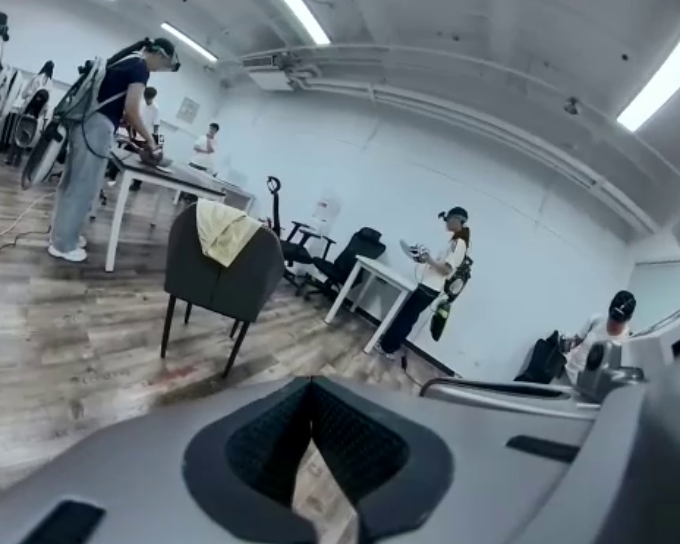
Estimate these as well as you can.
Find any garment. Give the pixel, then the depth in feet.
(227, 232), 1.9 feet
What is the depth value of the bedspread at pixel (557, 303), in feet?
I don't see any bedspread in this image.
